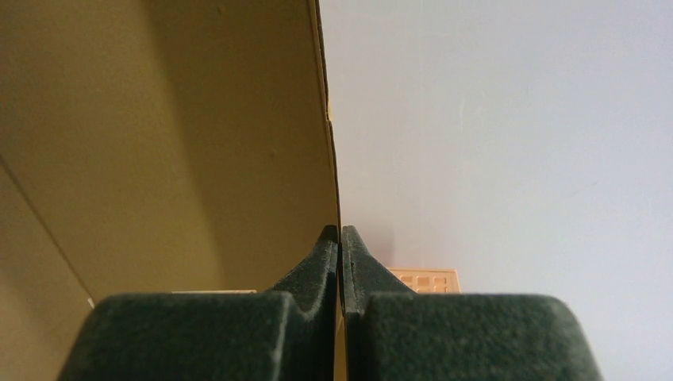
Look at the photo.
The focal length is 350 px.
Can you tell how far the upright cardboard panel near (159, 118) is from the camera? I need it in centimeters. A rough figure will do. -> 17 centimeters from the camera.
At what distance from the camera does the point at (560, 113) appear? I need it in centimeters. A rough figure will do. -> 40 centimeters or so.
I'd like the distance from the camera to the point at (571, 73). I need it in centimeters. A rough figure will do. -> Close to 38 centimeters.
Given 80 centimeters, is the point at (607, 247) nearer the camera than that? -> yes
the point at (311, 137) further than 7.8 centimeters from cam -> yes
